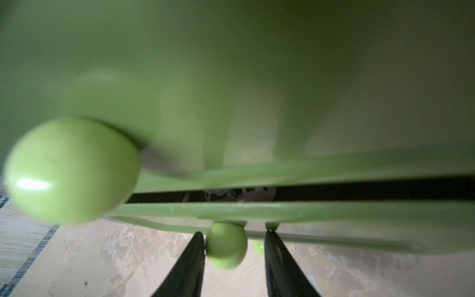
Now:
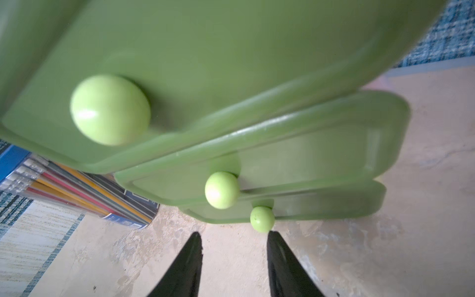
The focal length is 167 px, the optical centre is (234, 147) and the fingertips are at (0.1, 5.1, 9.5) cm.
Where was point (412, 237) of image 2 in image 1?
[430, 270]
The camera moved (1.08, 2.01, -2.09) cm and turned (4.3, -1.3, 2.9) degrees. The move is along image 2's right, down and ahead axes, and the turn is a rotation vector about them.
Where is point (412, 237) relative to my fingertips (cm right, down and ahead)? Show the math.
In image 1: (430, 270)
Lens distortion: small
Corrected for the turn = (430, 270) rotated by (-4.3, 1.3, -2.9) degrees = (459, 283)
Parallax in x = 459 − 412 = 47 px
Pixels from centre = 459 − 234 = 225 px
Depth = (focal length × move right − pixels from centre × move ahead) / parallax = (167 × 1.08 − 225 × (-2.09)) / 47 = (180.36 − (-470.25)) / 47 = 650.61 / 47 = 13.8 cm
Right of the camera ≈ 14.7 cm
Down from the camera ≈ 7.0 cm
Offset = (right, down, depth) − fingertips = (14.7, 7.0, 13.8) − (0.1, 5.1, 9.5) = (14.6, 1.9, 4.3) cm
Would closing now pinch that exact spot? no
